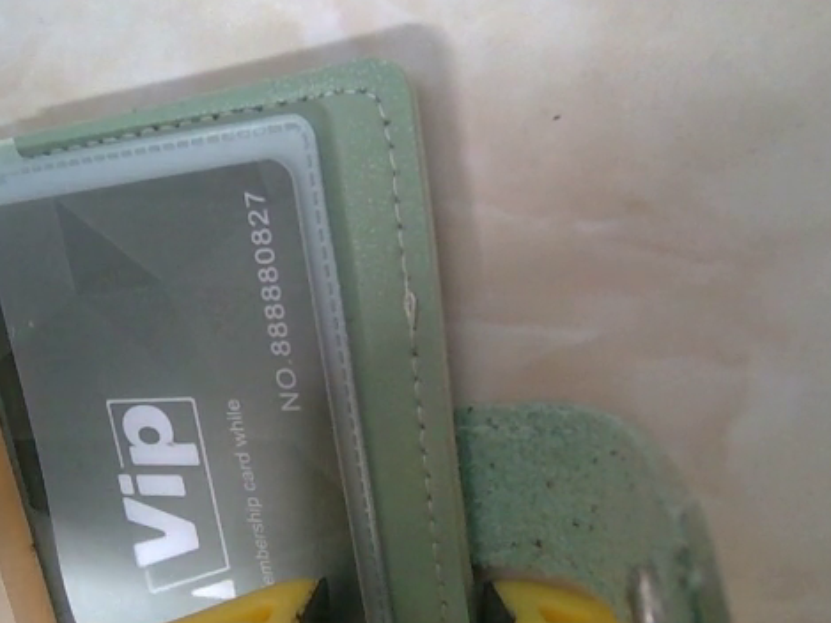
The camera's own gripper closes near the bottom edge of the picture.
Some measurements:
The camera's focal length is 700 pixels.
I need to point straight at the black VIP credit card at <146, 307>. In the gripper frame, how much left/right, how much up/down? left by 0.034 m; up by 0.039 m
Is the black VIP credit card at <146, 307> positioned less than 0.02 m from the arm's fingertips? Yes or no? no
